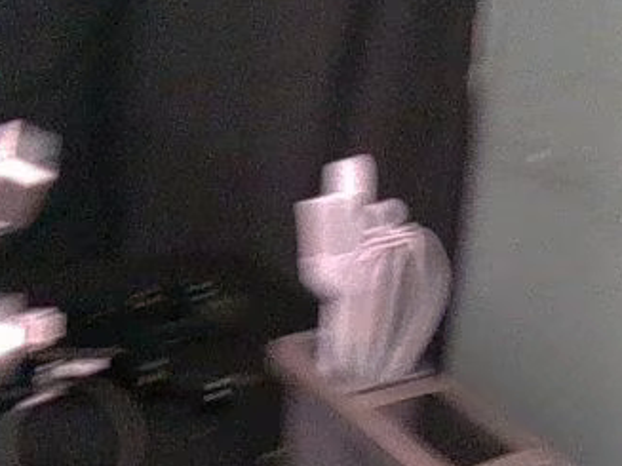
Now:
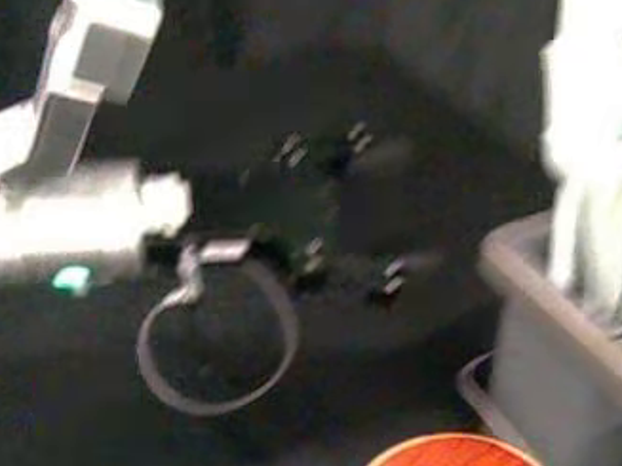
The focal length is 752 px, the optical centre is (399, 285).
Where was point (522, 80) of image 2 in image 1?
hidden
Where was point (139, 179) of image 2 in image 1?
[24, 309]
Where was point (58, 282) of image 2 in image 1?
out of view
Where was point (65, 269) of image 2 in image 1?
out of view
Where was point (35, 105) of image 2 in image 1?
out of view
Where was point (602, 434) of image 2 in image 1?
out of view
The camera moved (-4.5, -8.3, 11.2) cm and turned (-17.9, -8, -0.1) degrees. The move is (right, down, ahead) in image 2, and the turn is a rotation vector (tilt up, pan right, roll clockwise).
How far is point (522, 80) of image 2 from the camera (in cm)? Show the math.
Match in image 1: hidden, so can't triangulate
Depth by eye ≈ 96.3 cm
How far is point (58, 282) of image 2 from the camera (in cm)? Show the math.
Match in image 1: out of view, so can't triangulate
Depth by eye ≈ 36.8 cm
